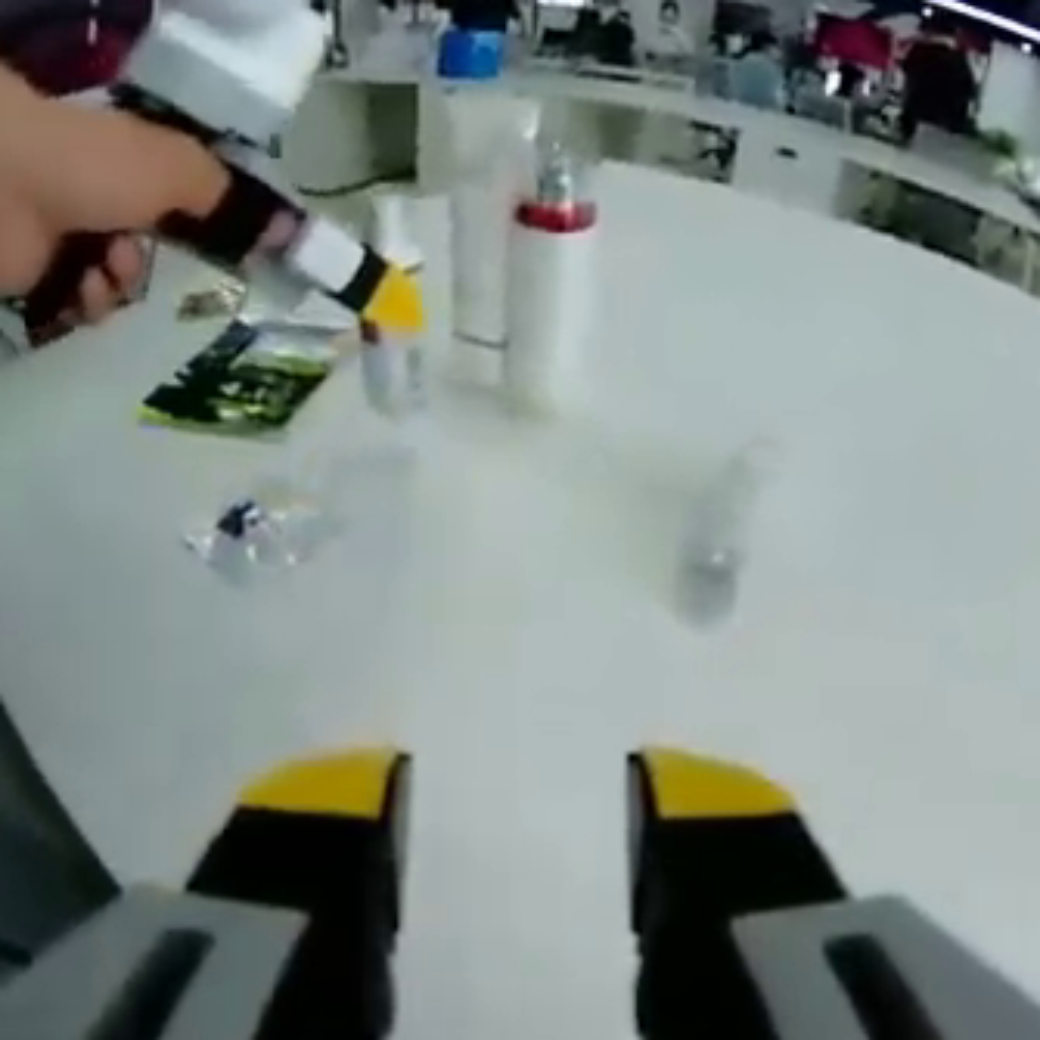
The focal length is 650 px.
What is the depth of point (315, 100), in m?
3.21
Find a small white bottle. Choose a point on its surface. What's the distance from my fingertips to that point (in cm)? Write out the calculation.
Where the fingertips would meet: pixel (565, 728), depth ~ 12.8 cm
Small white bottle: pixel (551, 246), depth ~ 33.4 cm
Ahead = object depth - fingertip depth = 33.4 - 12.8 = 20.6 cm
Right of the fingertips ~ 1.0 cm
Down from the fingertips ~ -17.1 cm
Total distance = sqrt(ahead**2 + right**2 + down**2) = sqrt(20.6**2 + 1.0**2 + (-17.1)**2) = 26.8 cm
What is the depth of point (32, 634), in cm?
23.7
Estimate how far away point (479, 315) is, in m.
0.39
